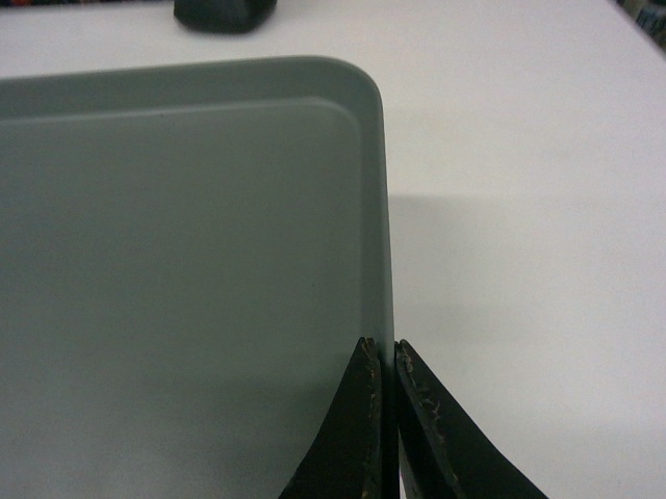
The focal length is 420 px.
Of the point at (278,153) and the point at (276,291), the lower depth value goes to the point at (276,291).
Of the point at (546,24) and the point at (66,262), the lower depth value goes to the point at (66,262).
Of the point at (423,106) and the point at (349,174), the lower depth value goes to the point at (349,174).
